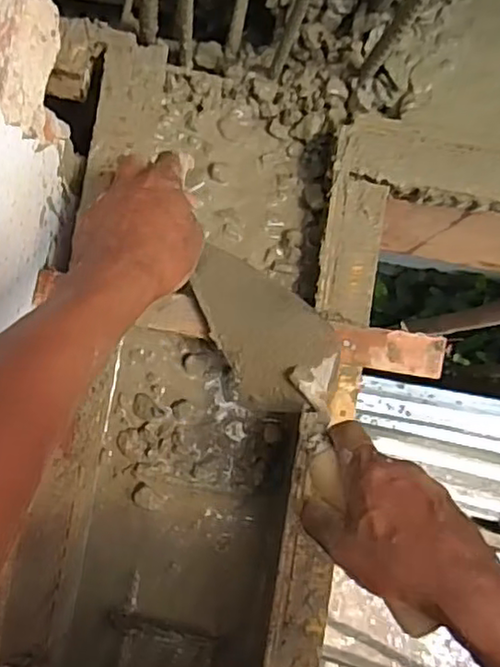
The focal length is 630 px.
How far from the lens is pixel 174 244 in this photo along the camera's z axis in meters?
0.374

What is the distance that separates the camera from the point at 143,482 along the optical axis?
22.49 inches

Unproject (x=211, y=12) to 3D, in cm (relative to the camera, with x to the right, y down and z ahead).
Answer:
(-4.7, -34.8, 71.3)

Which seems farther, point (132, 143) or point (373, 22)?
point (373, 22)

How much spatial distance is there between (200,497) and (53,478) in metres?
0.139

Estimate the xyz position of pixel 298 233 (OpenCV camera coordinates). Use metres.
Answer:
(0.040, -0.090, 0.602)

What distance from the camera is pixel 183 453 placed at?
1.885 ft

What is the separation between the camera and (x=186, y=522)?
577 mm

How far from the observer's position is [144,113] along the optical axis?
563 mm

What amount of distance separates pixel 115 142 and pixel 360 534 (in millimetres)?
381

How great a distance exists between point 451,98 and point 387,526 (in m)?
0.415

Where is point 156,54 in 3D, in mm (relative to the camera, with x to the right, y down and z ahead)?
(-87, -245, 569)

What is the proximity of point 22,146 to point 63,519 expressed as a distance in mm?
298

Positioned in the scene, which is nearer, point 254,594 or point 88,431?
point 88,431

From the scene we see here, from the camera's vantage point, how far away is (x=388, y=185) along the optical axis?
1.931 ft

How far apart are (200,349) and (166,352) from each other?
31 mm

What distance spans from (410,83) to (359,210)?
0.459ft

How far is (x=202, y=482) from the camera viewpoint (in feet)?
1.891

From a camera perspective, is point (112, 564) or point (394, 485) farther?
point (112, 564)

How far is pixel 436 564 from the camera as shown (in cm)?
35.5

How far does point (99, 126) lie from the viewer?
21.77 inches

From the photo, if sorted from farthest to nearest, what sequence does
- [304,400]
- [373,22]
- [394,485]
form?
[373,22]
[304,400]
[394,485]

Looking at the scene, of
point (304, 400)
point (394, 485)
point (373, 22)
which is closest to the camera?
point (394, 485)
